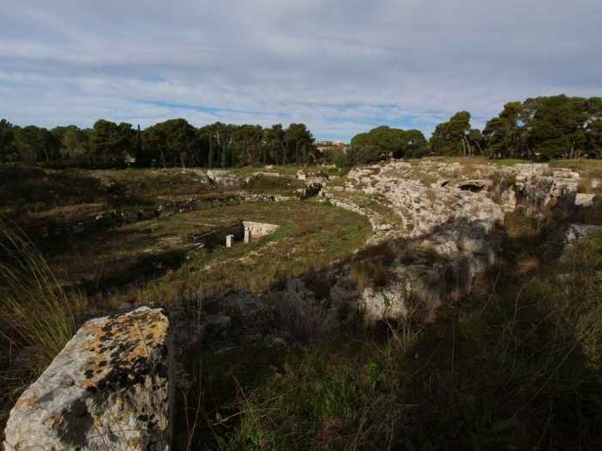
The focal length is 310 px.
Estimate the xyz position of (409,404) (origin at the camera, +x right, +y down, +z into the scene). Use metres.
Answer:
(0.75, 1.24, 2.13)

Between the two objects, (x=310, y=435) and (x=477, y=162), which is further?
(x=477, y=162)

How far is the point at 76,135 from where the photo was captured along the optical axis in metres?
47.3

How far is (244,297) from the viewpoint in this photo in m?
5.28

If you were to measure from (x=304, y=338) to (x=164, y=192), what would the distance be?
101 feet

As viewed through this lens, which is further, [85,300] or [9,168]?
[9,168]

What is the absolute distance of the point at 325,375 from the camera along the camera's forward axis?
2.53 m

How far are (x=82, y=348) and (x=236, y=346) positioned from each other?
1.99 meters

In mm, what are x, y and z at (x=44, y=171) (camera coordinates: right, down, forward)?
(-22219, -4664, 27337)

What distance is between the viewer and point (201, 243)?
17.2m

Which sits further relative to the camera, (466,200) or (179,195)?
(179,195)

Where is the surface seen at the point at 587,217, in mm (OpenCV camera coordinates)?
(6345, -170, 6779)

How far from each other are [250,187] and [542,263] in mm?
34543

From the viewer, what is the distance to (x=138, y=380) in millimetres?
1743

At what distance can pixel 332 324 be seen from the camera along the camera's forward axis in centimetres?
462

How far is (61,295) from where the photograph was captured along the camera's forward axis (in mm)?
2808

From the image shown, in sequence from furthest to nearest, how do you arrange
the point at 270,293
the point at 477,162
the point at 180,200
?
the point at 180,200 > the point at 477,162 > the point at 270,293

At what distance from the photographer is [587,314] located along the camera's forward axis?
9.76 ft

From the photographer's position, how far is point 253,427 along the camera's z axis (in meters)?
1.95

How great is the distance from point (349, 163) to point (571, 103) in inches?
1198

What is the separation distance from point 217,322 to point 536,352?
144 inches

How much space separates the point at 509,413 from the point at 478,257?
187 inches

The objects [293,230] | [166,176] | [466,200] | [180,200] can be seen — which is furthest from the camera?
[166,176]
